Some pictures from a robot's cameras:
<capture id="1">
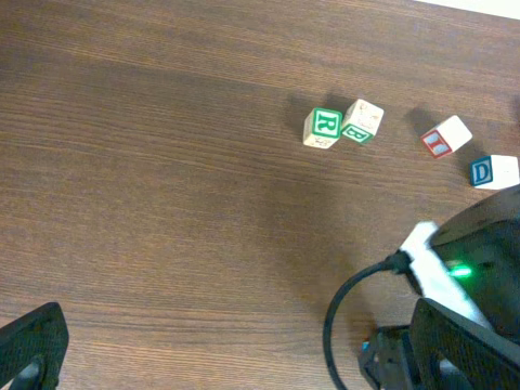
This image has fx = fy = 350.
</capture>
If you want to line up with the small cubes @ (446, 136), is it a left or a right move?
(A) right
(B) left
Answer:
A
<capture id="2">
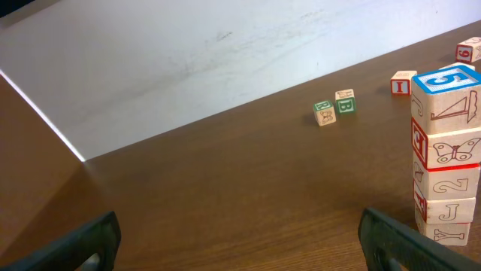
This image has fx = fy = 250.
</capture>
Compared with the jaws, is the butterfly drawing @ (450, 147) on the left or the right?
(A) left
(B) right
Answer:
B
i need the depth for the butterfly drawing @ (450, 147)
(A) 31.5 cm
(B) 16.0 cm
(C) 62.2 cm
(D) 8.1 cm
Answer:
B
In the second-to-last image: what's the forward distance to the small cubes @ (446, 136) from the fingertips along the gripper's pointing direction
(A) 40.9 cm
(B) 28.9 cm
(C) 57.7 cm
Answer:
B
